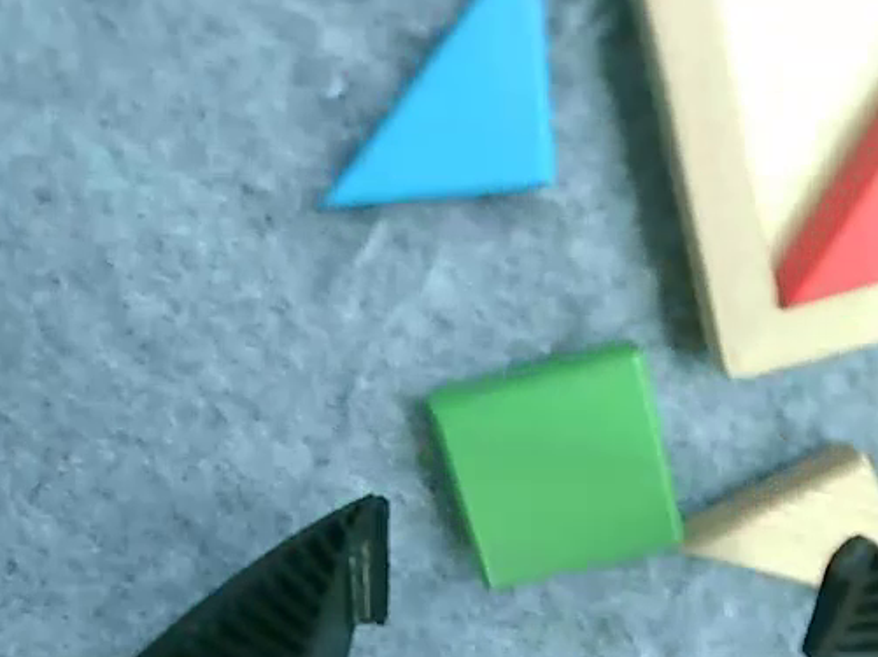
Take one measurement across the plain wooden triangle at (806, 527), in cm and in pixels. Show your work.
True span ≈ 2.3 cm
Edges: (802, 583), (812, 452)
Apparent span = √((812 − 802)² + (583 − 452)²) = 131 px
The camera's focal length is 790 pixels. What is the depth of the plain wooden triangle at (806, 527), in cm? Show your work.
Distance = focal length × true span ÷ apparent span = 790 × 2.3 ÷ 131 = 13.9 cm
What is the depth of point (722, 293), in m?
0.123
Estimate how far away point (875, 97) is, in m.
0.120
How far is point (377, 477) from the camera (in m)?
0.142
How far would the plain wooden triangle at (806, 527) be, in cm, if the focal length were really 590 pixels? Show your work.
Distance = focal length × true span ÷ apparent span = 590 × 2.3 ÷ 131 = 10.4 cm
